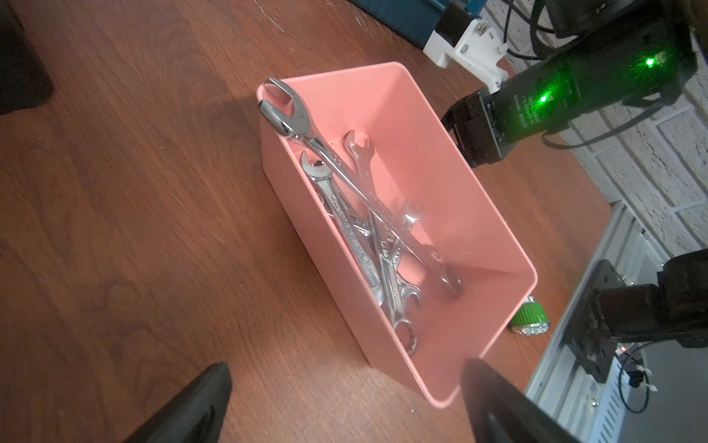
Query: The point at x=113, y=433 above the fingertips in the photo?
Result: No.
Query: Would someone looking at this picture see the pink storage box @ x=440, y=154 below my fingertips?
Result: No.
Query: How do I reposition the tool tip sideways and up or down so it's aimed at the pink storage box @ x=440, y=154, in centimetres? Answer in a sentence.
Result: In its own frame, the gripper should go toward the pink storage box @ x=440, y=154 by 8.9 cm right and 3.5 cm up.
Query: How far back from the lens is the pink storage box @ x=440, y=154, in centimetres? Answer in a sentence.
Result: From where the picture was taken, the pink storage box @ x=440, y=154 is about 24.5 cm away.
